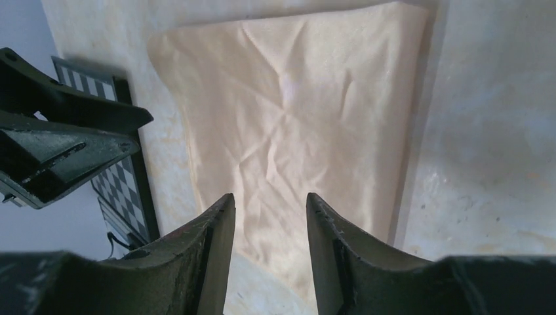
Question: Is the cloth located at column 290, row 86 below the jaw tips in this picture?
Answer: No.

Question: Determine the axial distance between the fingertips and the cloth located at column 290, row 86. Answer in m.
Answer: About 0.093 metres.

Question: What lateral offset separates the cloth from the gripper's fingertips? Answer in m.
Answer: 0.013 metres right.

